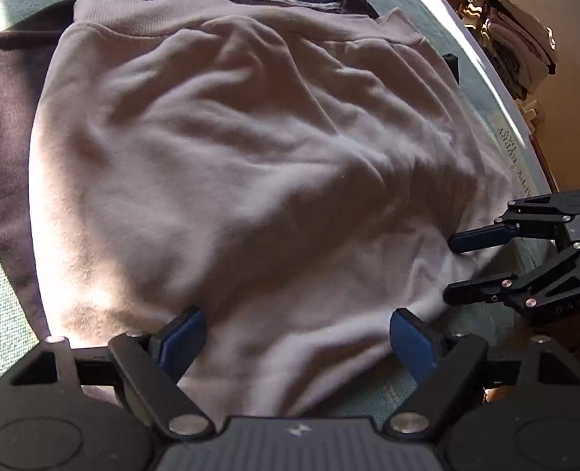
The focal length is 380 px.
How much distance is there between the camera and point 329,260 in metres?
0.208

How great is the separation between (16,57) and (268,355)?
0.202m

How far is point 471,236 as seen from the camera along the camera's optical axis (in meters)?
0.272

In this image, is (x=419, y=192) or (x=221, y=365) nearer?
(x=221, y=365)

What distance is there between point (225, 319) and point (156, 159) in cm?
7.7

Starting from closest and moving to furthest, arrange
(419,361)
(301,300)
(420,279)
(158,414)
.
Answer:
(158,414) < (419,361) < (301,300) < (420,279)

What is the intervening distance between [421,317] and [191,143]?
17.6 centimetres

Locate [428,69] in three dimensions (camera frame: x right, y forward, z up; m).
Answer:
(0.130, 0.311, 0.155)

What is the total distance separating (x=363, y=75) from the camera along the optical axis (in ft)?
0.816

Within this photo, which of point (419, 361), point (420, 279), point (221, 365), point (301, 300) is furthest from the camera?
point (420, 279)

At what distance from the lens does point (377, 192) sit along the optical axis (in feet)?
0.746

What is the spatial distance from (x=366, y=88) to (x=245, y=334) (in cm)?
18.7

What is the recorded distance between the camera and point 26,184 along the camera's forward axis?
0.132 metres

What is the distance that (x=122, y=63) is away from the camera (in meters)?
0.159

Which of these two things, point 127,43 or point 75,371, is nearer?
point 75,371

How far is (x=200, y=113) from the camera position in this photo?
0.558 feet

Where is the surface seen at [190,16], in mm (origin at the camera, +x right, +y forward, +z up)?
(-58, 184, 125)

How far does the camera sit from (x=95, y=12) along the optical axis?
0.155 m

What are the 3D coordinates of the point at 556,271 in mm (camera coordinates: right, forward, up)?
(165, 190, -23)

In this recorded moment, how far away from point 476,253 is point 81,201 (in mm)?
298

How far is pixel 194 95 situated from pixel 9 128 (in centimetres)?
9.3

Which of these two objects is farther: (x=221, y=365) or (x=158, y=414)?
(x=221, y=365)

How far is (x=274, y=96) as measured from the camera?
0.203 metres
